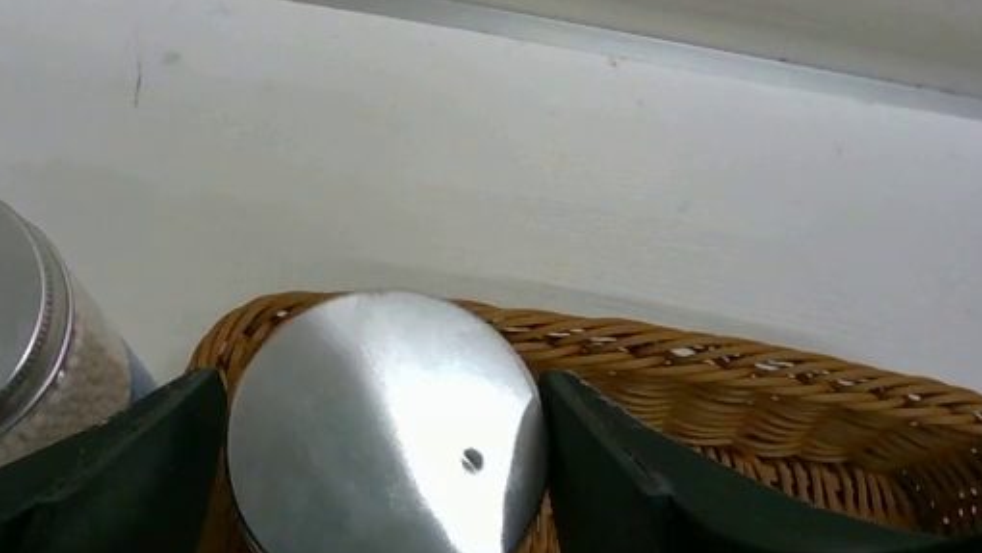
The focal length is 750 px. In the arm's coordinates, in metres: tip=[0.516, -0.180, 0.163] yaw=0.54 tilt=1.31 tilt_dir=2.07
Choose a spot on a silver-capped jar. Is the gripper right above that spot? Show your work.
Silver-capped jar: at (384, 451)
Where the gripper would land: (377, 387)
Gap right in the picture ≈ -0.001 m
Gap up in the picture ≈ -0.017 m
Picture right, in the arm's axes = (cos(yaw), sin(yaw)) = (cos(0.54), sin(0.54)) = (0.858, 0.514)
Picture up, in the arm's axes = (-sin(yaw), cos(yaw)) = (-0.514, 0.858)
Move = gap right × picture right + gap up × picture up = -0.001 × (0.858, 0.514) + (-0.017) × (-0.514, 0.858) = (0.008, -0.015) m
Target = tip + move = (0.516, -0.180) + (0.008, -0.015) = (0.524, -0.195) m
Length of the move = √(0.008² + (-0.015)²) = 0.017 m
Lined up (within 0.02 m)? 0.017 < 0.02, so yes
